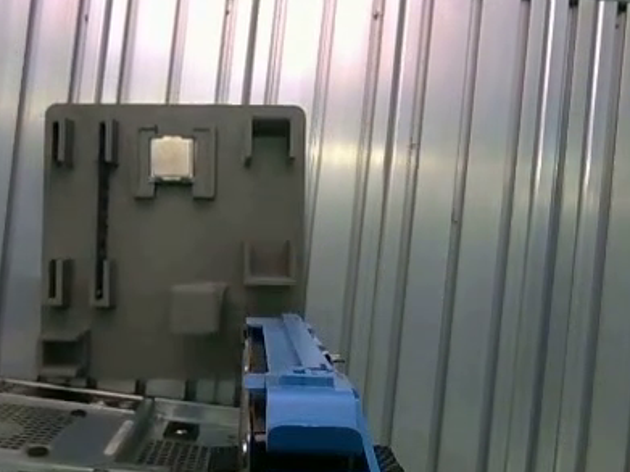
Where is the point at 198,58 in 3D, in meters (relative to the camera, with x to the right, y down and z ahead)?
(-0.094, -0.144, 0.511)

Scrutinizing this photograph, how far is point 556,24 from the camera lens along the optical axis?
0.540 meters

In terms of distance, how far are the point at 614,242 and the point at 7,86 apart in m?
0.510

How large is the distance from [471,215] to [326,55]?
6.89 inches

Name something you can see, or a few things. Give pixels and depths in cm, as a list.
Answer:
- blue bracket (298, 432): 12.1 cm

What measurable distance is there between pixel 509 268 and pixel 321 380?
42.5cm

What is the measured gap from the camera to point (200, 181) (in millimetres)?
493

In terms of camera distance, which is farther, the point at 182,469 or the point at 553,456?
the point at 553,456

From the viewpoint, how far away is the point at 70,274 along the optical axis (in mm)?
486

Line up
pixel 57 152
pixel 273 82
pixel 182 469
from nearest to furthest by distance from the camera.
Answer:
pixel 182 469 → pixel 57 152 → pixel 273 82

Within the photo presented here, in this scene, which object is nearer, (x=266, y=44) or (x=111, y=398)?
(x=111, y=398)

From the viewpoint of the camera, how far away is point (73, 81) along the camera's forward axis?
0.502 meters

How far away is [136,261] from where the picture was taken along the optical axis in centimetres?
49.5

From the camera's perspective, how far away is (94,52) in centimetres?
50.4

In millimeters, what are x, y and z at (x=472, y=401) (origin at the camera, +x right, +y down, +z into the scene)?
(126, 133, 527)

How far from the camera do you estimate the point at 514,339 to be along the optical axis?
0.531 meters

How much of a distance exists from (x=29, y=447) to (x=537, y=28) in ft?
1.601

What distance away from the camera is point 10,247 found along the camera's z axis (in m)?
0.493
